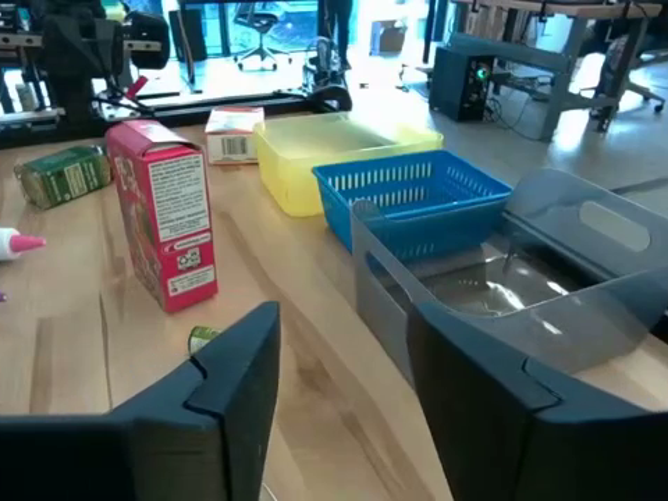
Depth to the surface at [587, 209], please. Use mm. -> about 356 millimetres
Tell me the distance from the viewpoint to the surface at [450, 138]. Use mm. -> about 3191 millimetres
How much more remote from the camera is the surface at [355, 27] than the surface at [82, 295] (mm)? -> about 3891 millimetres
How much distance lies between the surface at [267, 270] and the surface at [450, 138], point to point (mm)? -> about 3044 millimetres
